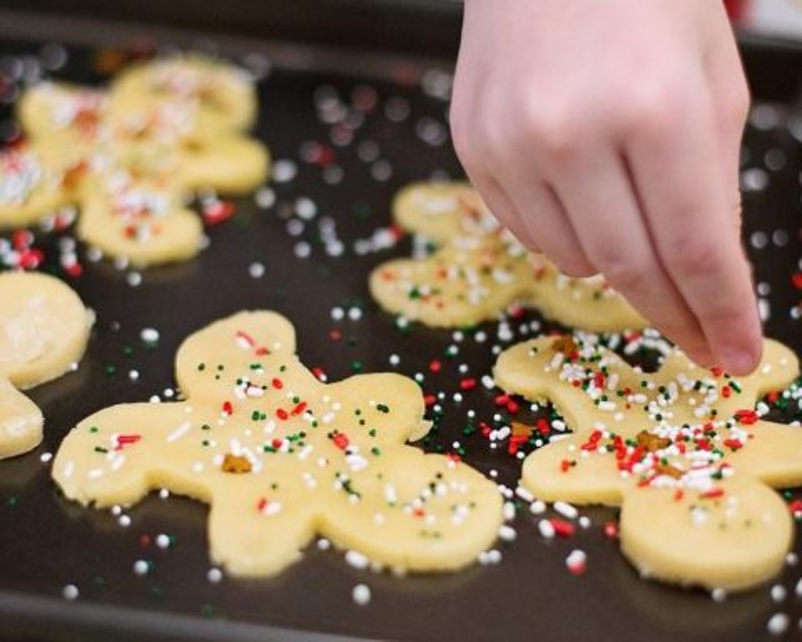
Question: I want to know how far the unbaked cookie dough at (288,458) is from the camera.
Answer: 397 millimeters

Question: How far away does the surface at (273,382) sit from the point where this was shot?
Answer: 418 millimeters

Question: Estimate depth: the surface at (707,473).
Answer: 389 millimeters

